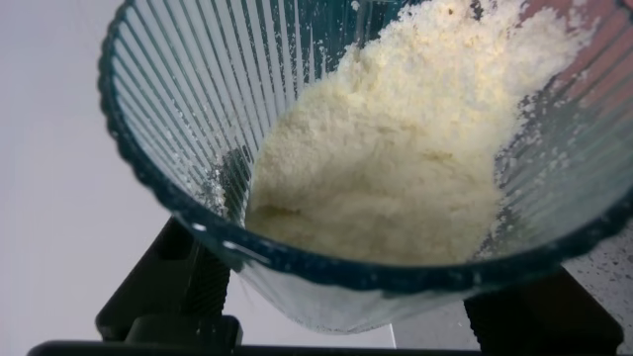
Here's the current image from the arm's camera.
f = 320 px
- What's the distance to the point at (44, 81) from the camera position? [inches] Number only.
= 17.5
- From the point at (603, 298), how far is the point at (61, 107)? [inches] Number only.
= 24.6
- quick check: the point at (548, 305) or the point at (68, 128) closer to cam?
= point at (548, 305)
- depth of the point at (108, 168)
[inches] Number only.
= 18.5
